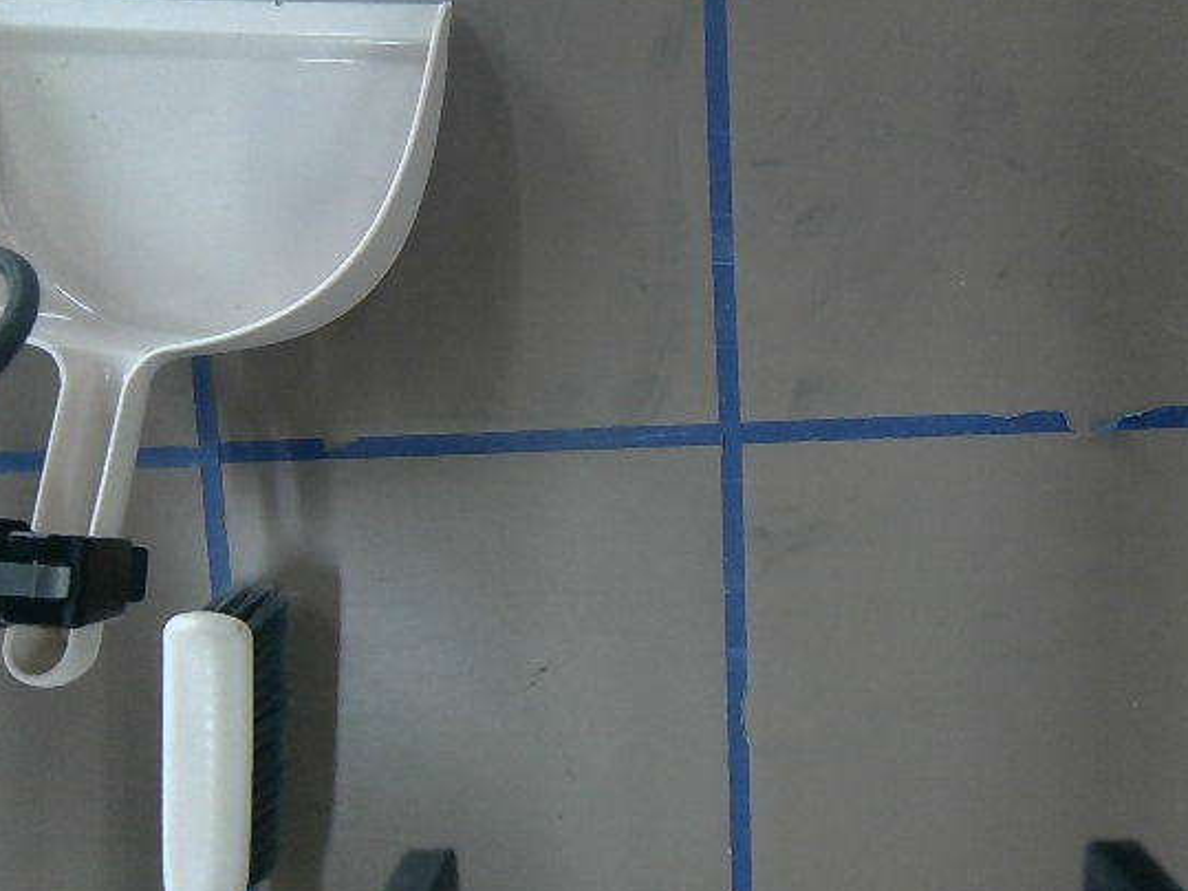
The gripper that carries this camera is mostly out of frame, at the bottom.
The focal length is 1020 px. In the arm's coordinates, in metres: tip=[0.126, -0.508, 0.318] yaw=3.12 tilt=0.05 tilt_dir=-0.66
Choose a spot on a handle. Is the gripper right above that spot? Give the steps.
Handle: at (91, 464)
Going straight down, the gripper lands at: (745, 579)
Error right in the picture ≈ -0.267 m
Error up in the picture ≈ 0.060 m
Picture right, in the arm's axes = (cos(yaw), sin(yaw)) = (cos(3.12), sin(3.12)) = (-1.000, 0.022)
Picture up, in the arm's axes = (-sin(yaw), cos(yaw)) = (-0.022, -1.000)
Move = error right × picture right + error up × picture up = -0.267 × (-1.000, 0.022) + 0.060 × (-0.022, -1.000) = (0.266, -0.066) m
Target = tip + move = (0.126, -0.508) + (0.266, -0.066) = (0.392, -0.574) m
Length of the move = √(0.266² + (-0.066)²) = 0.274 m
Lined up (within 0.02 m)? 0.274 ≥ 0.02, so no
